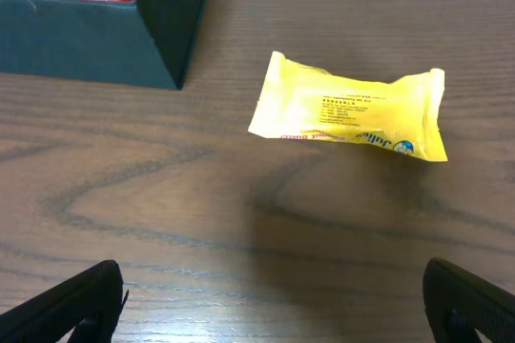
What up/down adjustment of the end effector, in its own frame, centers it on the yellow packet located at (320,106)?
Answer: 0.025 metres up
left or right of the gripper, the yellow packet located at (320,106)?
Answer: right
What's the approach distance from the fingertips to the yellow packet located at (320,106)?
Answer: 0.132 metres
